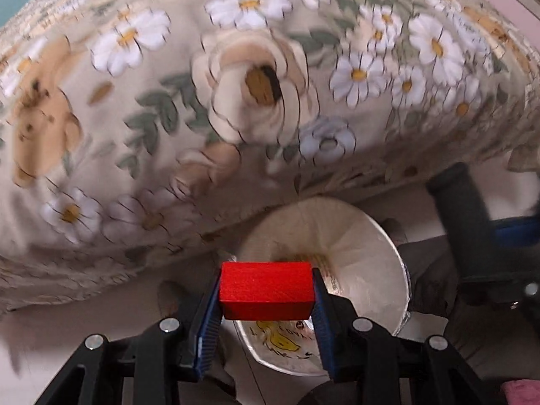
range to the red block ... 10 centimetres
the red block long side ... 4 centimetres
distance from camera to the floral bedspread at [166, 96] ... 14 centimetres
